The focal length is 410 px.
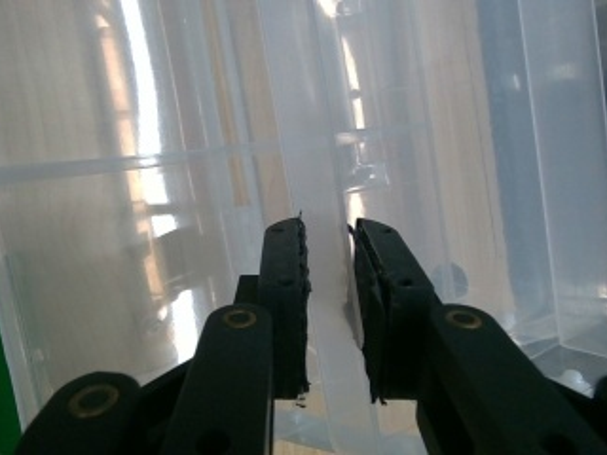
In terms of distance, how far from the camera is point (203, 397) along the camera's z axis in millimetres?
52

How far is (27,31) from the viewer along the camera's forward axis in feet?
0.709

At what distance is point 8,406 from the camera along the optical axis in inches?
5.94

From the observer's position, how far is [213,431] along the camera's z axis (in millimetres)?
48

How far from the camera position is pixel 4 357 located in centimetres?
15.1

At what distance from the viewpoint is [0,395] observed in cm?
15.0
